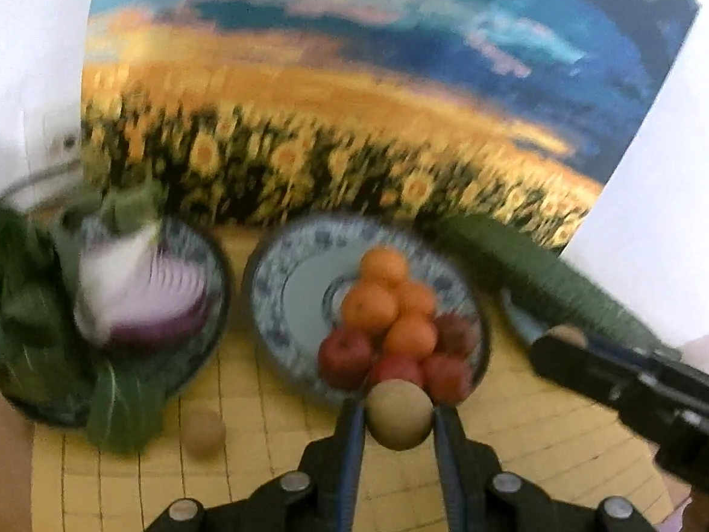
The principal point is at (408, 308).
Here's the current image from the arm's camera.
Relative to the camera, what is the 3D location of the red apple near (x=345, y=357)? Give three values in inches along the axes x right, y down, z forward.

(-1.0, 0.9, 7.6)

